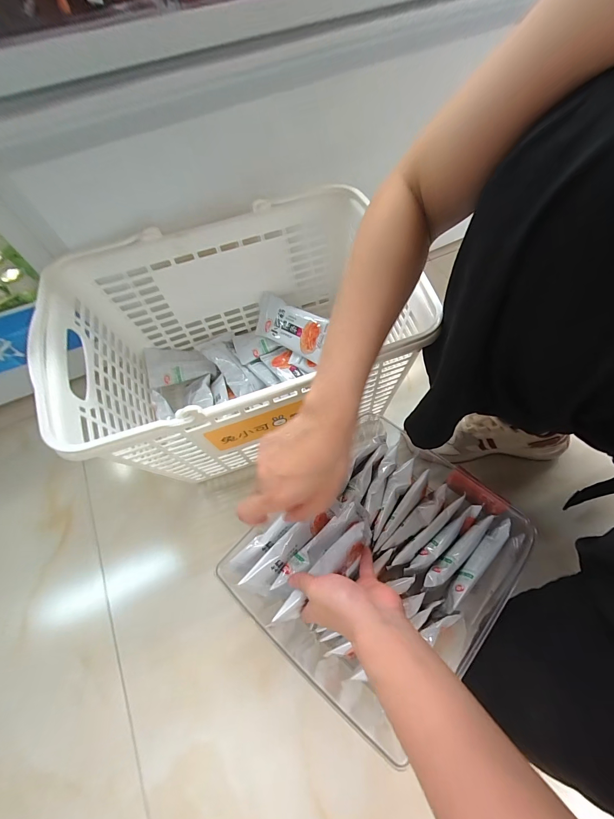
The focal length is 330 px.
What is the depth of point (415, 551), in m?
0.34
